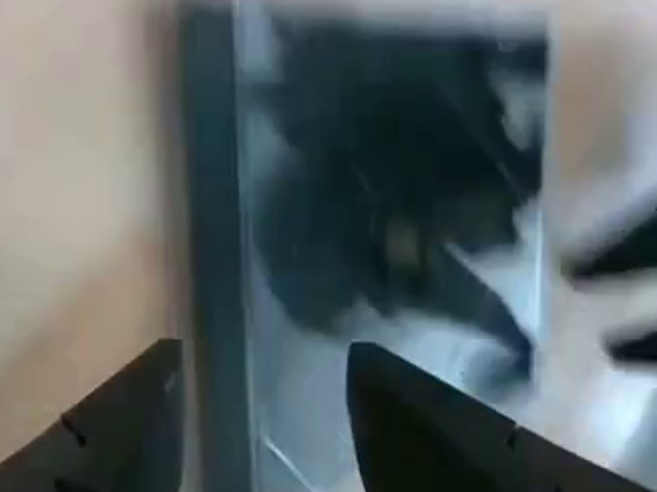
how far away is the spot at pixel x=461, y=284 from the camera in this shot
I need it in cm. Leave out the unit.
20.8
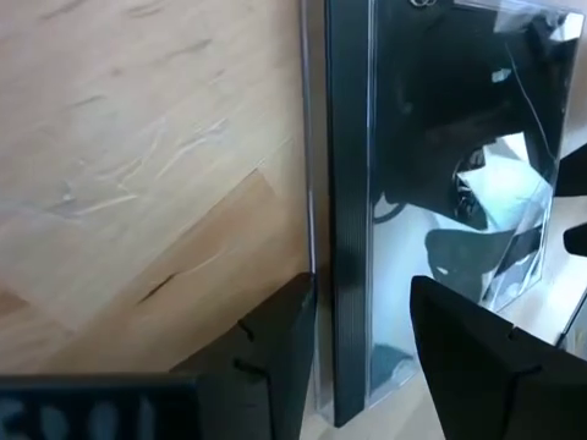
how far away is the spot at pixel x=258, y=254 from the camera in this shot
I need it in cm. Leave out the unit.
9.2
